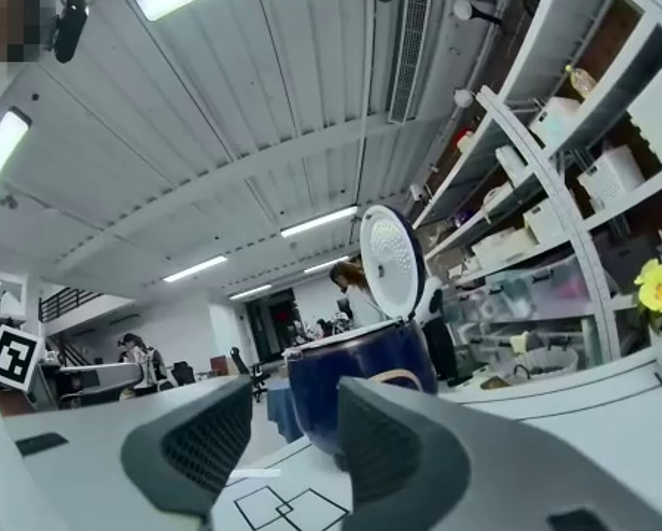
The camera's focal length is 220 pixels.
rice cooker (x, y) = x=319, y=381
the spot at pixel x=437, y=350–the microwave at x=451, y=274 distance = Not in view
